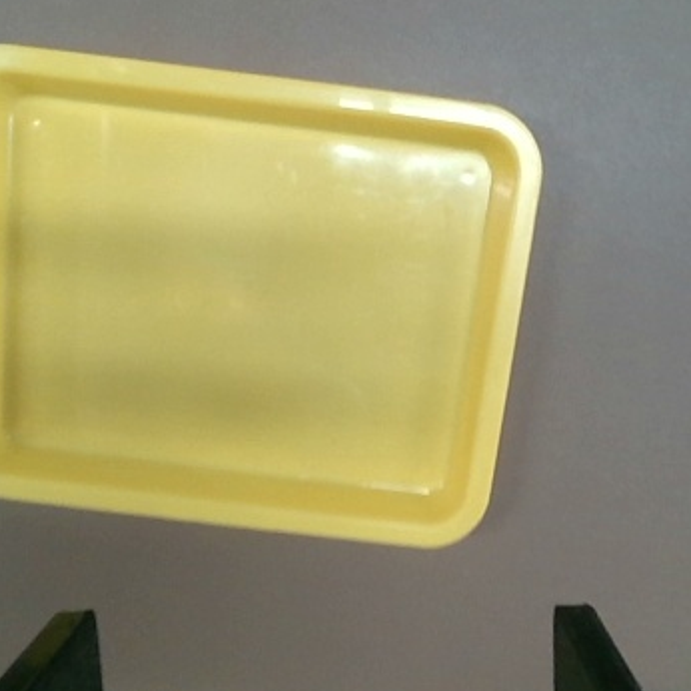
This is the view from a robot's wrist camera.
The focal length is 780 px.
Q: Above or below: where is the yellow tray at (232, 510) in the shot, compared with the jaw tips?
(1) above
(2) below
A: (1) above
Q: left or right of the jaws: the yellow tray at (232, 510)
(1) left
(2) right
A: (1) left
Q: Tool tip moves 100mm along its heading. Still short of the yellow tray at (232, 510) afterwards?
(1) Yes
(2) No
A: (1) Yes
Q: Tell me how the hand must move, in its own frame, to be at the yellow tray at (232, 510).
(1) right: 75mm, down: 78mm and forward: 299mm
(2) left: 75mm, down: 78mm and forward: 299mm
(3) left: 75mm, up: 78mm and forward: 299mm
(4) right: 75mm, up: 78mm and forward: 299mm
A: (2) left: 75mm, down: 78mm and forward: 299mm
